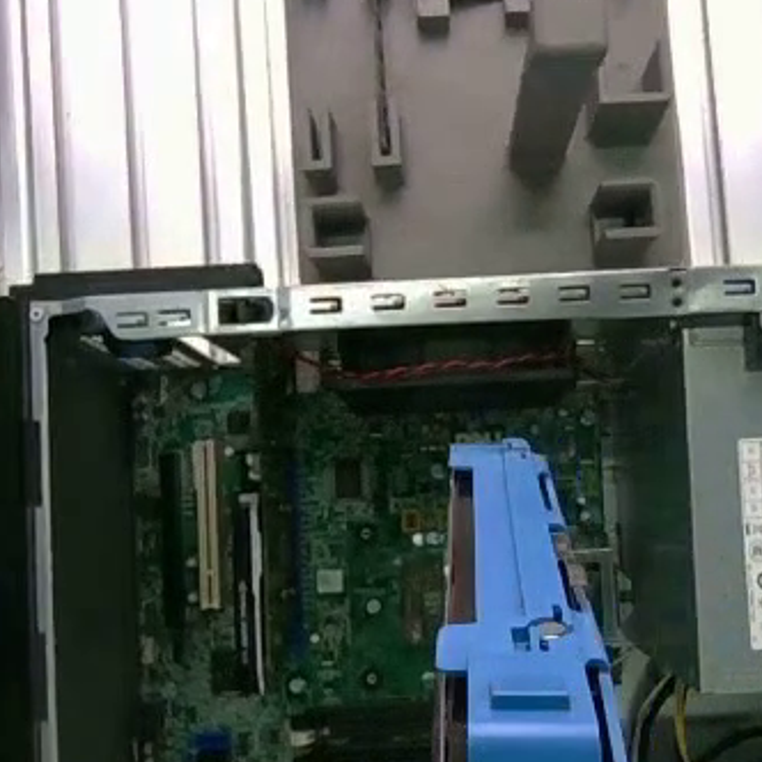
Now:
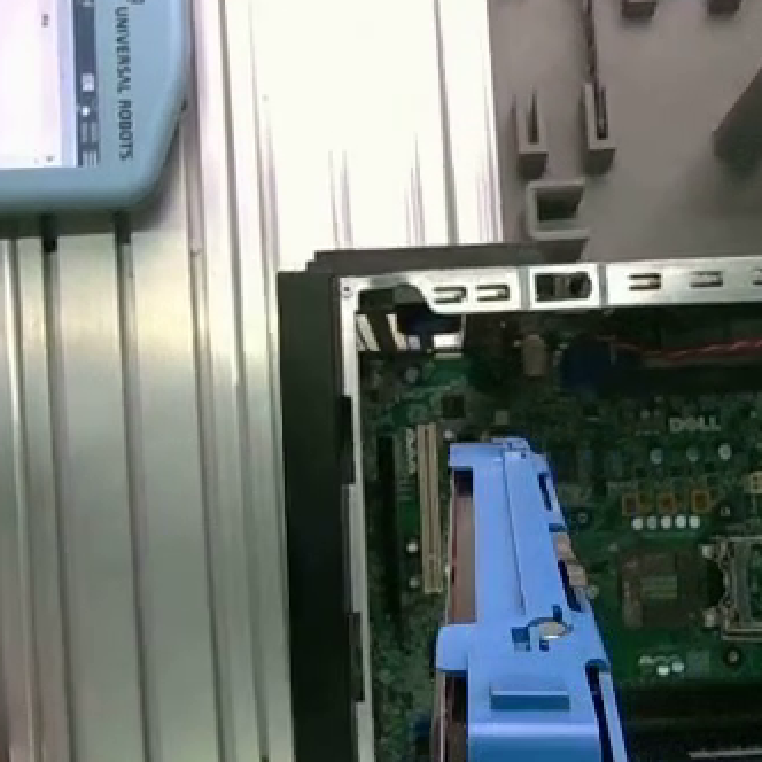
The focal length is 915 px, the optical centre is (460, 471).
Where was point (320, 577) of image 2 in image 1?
[1, 598]
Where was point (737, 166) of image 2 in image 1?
[531, 180]
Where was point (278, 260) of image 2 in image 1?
hidden
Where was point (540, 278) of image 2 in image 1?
[223, 303]
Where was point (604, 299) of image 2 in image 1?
[287, 323]
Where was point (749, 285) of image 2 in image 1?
[432, 307]
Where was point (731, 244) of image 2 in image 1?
[524, 259]
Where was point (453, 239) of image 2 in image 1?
[250, 255]
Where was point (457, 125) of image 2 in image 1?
[256, 141]
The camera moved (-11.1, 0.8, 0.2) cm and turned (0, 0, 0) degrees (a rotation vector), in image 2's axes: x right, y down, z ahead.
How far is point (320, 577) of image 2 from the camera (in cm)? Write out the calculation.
Match in image 1: (1, 598)
Lens distortion: small
Corrected for the turn = (1, 598) rotated by (0, 0, 0) degrees = (1, 598)
Disparity in x = 1 - 320 = -319 px
Pixels from centre = 1 - 460 = -459 px
Depth = (focal length * move right - pixels from centre * move ahead) / disparity = (915 * (-11.1) - (-459) * 0.2) / (-319) = (-10156.5 - (-91.8)) / (-319) = -10064.7 / (-319) = 31.6 cm
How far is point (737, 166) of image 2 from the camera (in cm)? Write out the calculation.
Match in image 1: (531, 180)
Lens distortion: small
Corrected for the turn = (531, 180) rotated by (0, 0, 0) degrees = (531, 180)
Disparity in x = 531 - 737 = -206 px
Pixels from centre = 531 - 460 = 71 px
Depth = (focal length * move right - pixels from centre * move ahead) / disparity = (915 * (-11.1) - 71 * 0.2) / (-206) = (-10156.5 - 14.2) / (-206) = -10170.7 / (-206) = 49.4 cm
